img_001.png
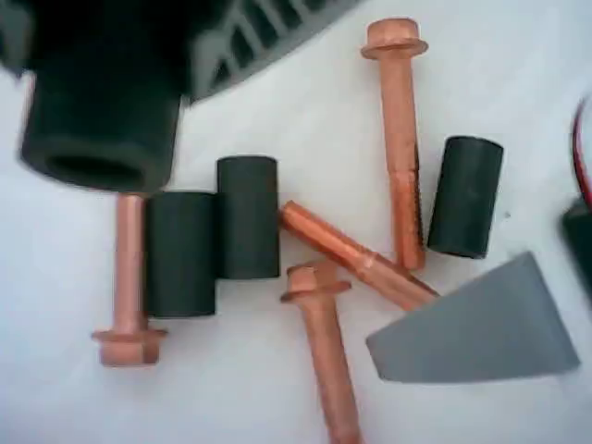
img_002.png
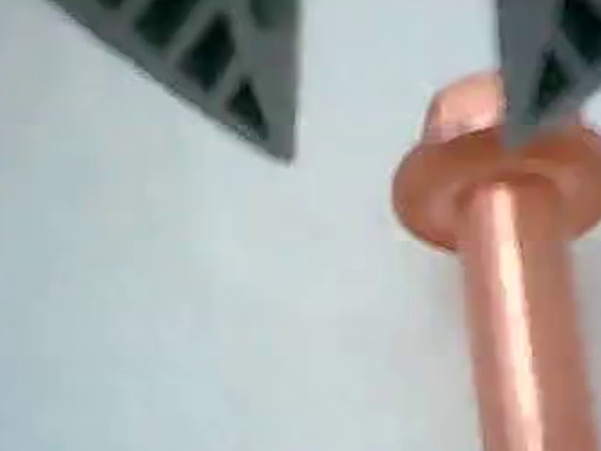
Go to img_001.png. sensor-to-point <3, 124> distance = 0.265m
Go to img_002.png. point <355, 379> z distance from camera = 0.192m
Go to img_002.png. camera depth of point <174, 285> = 0.180m
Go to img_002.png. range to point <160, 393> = 0.194m
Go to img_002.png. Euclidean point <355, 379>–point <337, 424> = 0.014m
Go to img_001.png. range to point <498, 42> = 0.268m
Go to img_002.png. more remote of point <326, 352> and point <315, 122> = point <326, 352>
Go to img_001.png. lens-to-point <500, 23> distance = 0.268m
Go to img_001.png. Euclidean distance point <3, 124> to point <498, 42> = 0.320m
